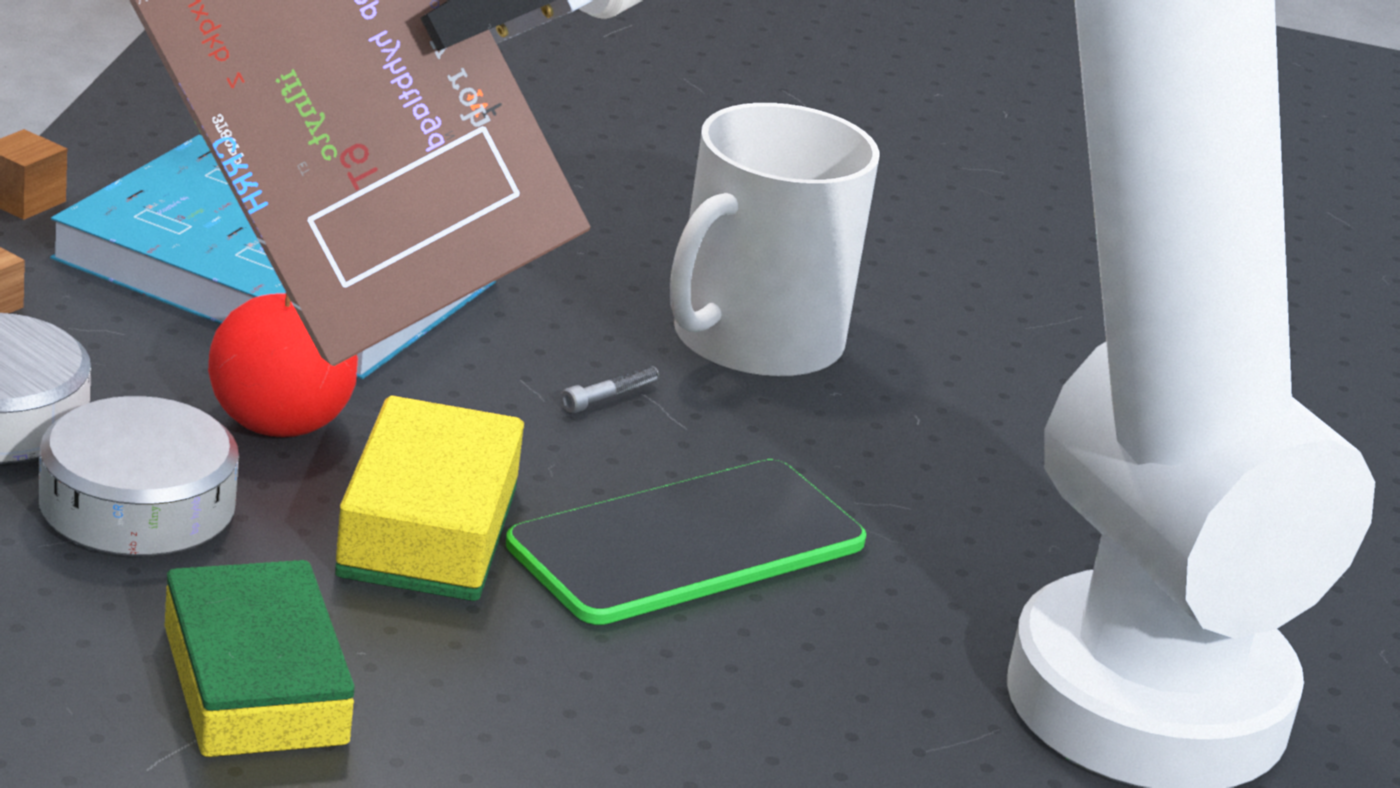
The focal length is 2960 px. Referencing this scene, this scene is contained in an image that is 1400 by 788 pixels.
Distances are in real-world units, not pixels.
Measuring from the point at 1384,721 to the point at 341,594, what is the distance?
456 mm

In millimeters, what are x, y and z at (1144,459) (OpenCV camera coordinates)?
(177, 26, 1179)

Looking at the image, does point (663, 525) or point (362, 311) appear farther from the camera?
point (663, 525)

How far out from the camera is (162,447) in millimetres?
1287

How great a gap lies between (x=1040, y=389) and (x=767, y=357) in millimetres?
144

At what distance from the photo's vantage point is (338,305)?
904mm

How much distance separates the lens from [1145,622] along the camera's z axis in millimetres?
1216

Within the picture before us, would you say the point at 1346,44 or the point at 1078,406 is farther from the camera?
the point at 1346,44

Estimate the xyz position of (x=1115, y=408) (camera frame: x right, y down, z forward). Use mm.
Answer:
(166, 6, 1183)

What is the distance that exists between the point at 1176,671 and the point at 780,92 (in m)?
0.651

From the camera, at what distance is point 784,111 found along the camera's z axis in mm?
1505

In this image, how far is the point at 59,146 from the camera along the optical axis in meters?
1.530

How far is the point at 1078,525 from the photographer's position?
1399mm

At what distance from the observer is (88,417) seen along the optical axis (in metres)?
1.300

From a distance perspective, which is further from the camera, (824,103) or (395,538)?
(824,103)

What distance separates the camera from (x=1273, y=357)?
3.764ft

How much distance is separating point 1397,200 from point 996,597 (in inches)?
21.83
